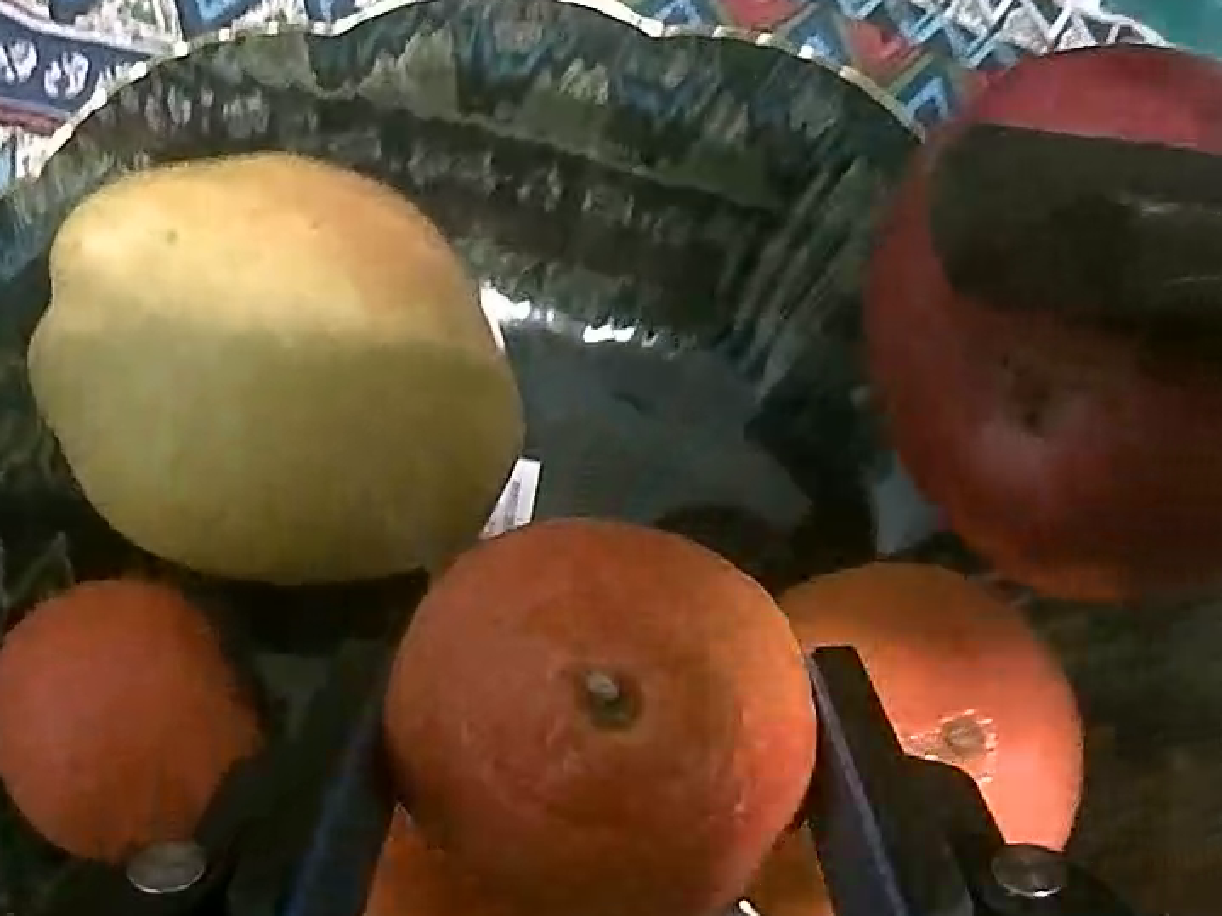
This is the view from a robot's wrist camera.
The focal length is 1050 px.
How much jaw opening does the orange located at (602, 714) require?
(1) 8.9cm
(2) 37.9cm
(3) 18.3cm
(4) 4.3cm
(4) 4.3cm
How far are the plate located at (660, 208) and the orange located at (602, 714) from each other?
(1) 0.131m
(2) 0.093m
(1) 0.131m
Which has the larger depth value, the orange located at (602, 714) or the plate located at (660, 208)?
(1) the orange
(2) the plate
(2) the plate
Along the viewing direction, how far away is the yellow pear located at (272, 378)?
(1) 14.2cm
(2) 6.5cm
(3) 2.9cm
(1) 14.2cm
